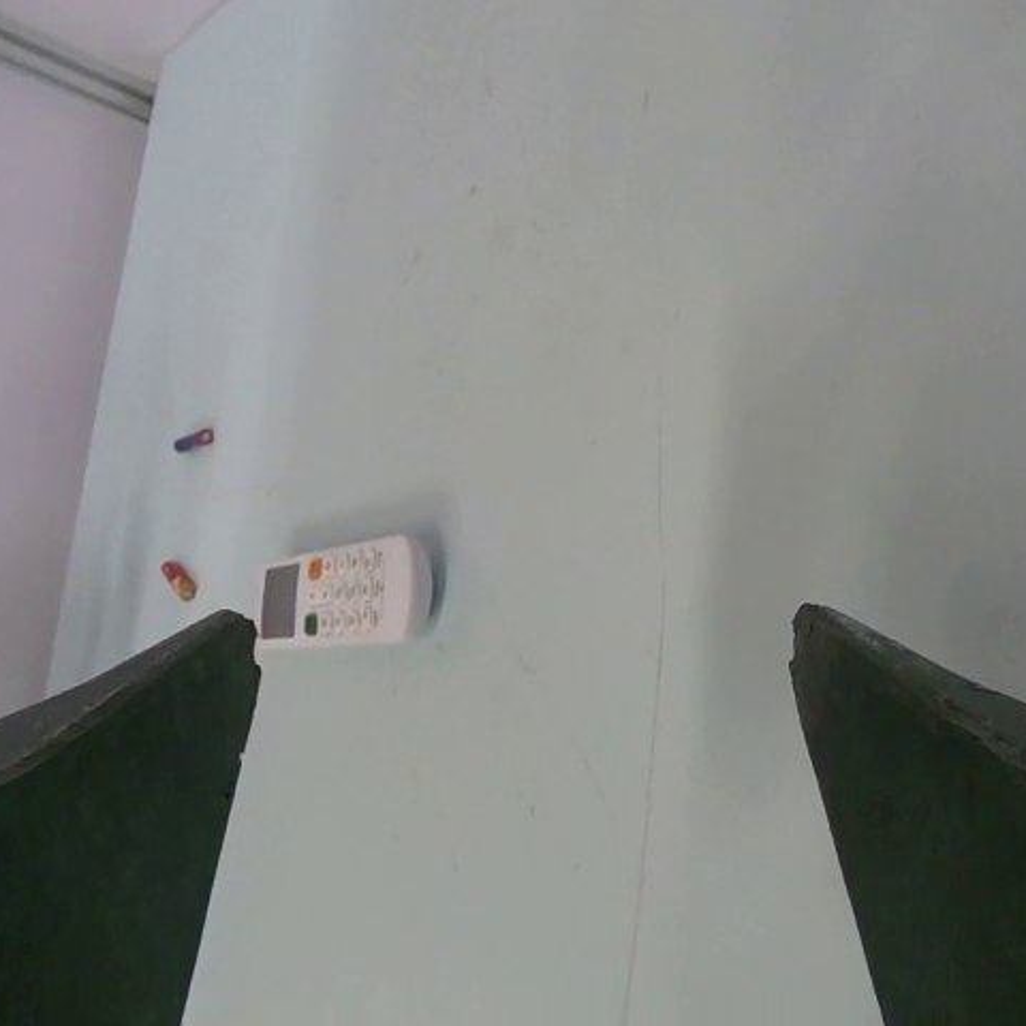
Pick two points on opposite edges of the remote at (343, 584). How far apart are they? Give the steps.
Physical size ≈ 4.5 cm
Edges: (341, 549), (347, 645)
Size in the image = √((347 − 341)² + (645 − 549)²) = 96 px
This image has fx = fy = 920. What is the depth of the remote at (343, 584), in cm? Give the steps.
Distance = focal length × physical size / size in the image = 920 × 4.5 / 96 = 43.1 cm
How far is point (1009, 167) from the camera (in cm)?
24.4
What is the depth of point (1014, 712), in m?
0.10
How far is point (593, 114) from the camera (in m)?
0.38
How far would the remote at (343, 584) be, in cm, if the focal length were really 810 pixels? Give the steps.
Distance = focal length × physical size / size in the image = 810 × 4.5 / 96 = 38.0 cm
